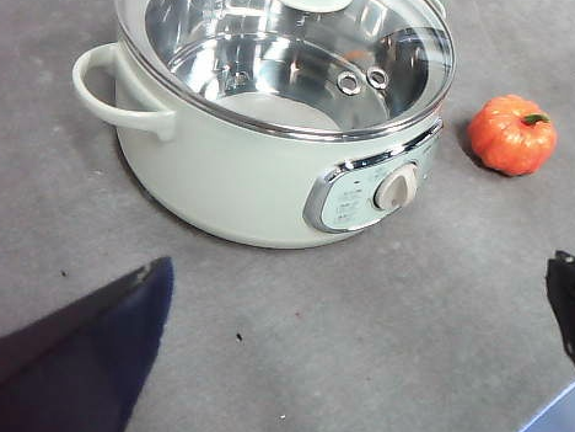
From this photo, how wide is the pumpkin at 512,133?
=> roughly 7.8 centimetres
